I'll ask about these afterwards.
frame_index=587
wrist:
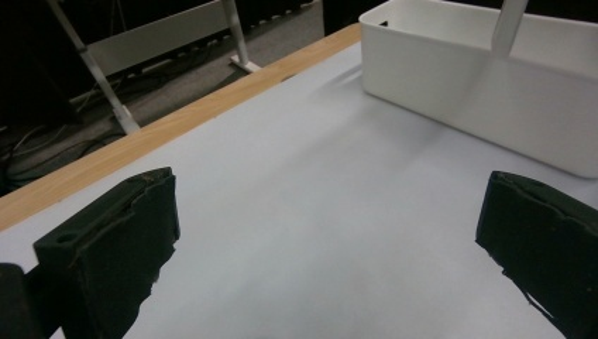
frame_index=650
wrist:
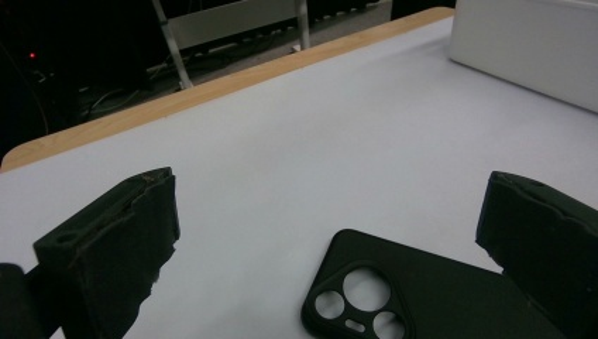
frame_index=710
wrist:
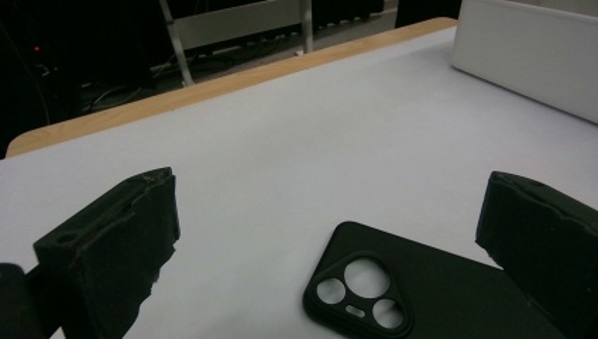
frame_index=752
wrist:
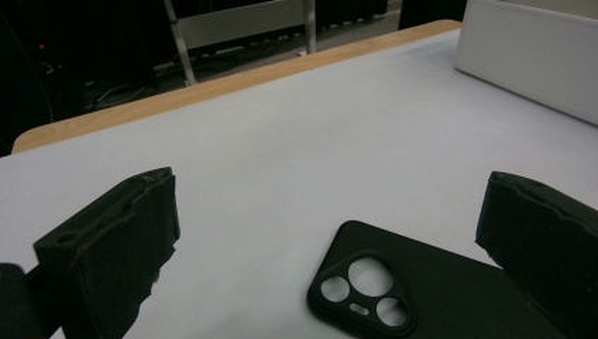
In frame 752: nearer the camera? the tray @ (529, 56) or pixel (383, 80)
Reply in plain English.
The tray @ (529, 56).
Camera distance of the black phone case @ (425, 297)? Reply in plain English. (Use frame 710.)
Estimated at 0.184m.
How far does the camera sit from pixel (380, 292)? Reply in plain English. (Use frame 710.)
Roughly 0.191m.
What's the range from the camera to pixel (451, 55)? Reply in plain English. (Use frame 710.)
Approximately 0.418m.
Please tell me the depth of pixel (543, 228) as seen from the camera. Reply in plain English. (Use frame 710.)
Roughly 0.070m.
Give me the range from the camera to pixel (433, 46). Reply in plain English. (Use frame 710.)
Roughly 0.485m.
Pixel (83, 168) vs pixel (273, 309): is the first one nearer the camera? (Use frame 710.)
No
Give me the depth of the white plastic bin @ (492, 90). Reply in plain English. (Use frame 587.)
About 0.281m.
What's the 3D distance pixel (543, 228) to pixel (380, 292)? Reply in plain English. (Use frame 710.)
roughly 0.136m
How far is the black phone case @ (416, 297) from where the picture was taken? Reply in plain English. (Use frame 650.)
The camera is 0.183m from the black phone case @ (416, 297).
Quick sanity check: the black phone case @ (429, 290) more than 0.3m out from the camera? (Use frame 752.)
No
